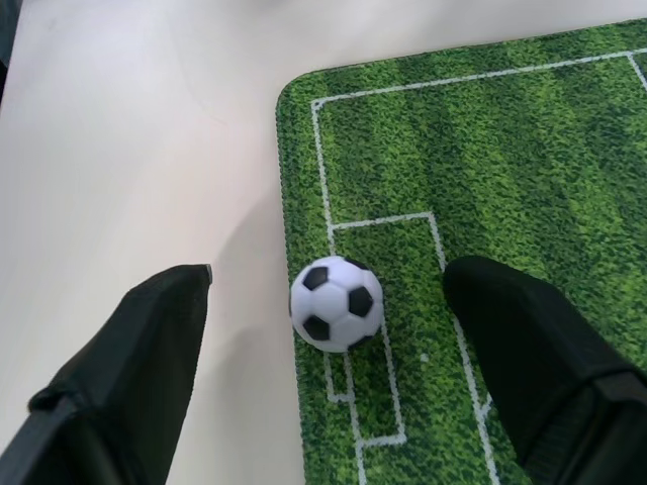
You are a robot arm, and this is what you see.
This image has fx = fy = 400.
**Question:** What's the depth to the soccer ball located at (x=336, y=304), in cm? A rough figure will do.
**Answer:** 9 centimeters or so.

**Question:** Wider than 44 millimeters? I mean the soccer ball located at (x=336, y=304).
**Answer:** No

